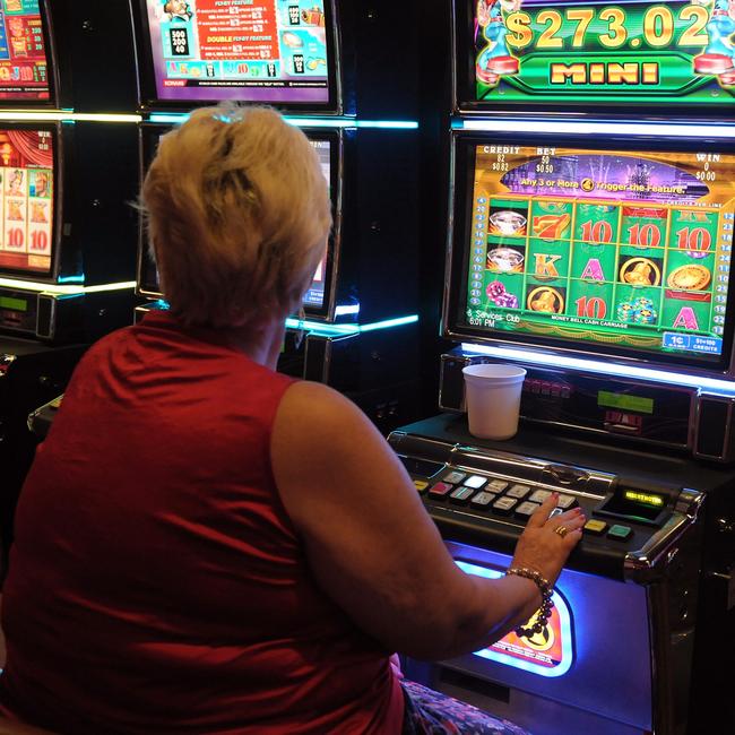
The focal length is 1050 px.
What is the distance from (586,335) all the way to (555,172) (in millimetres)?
351

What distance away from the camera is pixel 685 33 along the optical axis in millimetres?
1989

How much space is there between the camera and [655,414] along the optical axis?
6.98 feet

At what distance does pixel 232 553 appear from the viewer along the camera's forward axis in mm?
1271

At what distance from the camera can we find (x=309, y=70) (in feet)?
8.57

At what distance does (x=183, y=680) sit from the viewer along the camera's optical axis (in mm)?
1290

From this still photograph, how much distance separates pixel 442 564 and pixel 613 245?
3.41 ft

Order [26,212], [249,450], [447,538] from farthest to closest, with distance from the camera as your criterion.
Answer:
[26,212] → [447,538] → [249,450]

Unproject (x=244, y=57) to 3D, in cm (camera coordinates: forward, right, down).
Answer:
(272, -32, -80)

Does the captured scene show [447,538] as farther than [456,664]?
No

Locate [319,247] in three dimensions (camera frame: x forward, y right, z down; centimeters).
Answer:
(141, -6, -16)

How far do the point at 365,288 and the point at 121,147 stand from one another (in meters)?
1.21

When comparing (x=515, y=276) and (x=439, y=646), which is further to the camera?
(x=515, y=276)

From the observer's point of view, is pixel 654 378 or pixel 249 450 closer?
pixel 249 450

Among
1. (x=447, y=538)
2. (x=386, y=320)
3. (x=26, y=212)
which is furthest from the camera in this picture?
(x=26, y=212)

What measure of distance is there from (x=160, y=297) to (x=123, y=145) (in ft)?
2.13

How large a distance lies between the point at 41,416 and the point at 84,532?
1.46m

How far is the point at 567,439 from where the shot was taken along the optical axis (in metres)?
2.28

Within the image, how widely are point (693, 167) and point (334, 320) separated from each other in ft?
3.13

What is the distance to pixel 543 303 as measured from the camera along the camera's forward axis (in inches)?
90.1

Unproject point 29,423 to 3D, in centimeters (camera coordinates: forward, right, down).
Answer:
(273, -88, 15)

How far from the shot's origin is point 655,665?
1.94 metres

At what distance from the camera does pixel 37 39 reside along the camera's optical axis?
3266mm
